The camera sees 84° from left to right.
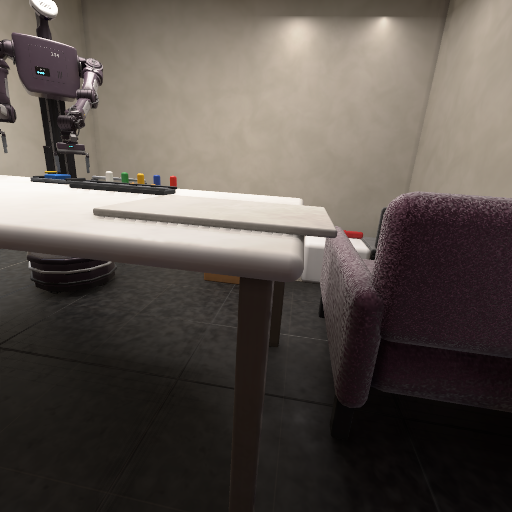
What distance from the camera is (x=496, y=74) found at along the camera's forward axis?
2.233 metres

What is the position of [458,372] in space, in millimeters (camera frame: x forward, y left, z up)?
(817, -585, -337)

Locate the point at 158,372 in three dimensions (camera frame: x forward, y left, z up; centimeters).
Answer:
(122.5, 42.2, -50.5)

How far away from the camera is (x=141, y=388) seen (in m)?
1.134

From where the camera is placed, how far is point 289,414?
105.7cm

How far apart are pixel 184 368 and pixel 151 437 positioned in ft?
1.113

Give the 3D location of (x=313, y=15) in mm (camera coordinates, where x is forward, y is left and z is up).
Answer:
(3423, -696, 2911)

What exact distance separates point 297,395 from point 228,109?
3.793m

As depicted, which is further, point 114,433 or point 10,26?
point 10,26

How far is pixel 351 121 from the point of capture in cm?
368.1

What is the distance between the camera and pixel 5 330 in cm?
144.5

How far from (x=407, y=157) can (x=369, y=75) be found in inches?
44.33

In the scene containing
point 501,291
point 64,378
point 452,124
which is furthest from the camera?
point 452,124

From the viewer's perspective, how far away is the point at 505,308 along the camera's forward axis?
68.6 cm

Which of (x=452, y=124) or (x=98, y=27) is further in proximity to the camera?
(x=98, y=27)

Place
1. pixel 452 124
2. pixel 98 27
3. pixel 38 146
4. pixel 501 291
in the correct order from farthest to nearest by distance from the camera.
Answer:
pixel 98 27, pixel 38 146, pixel 452 124, pixel 501 291

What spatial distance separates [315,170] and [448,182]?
1.628 meters

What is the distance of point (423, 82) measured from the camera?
3438mm

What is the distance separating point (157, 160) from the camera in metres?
4.241

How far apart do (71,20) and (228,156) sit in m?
2.612

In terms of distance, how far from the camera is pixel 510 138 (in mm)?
2003

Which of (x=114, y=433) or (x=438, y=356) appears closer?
(x=438, y=356)

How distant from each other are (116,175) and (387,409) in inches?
183.09
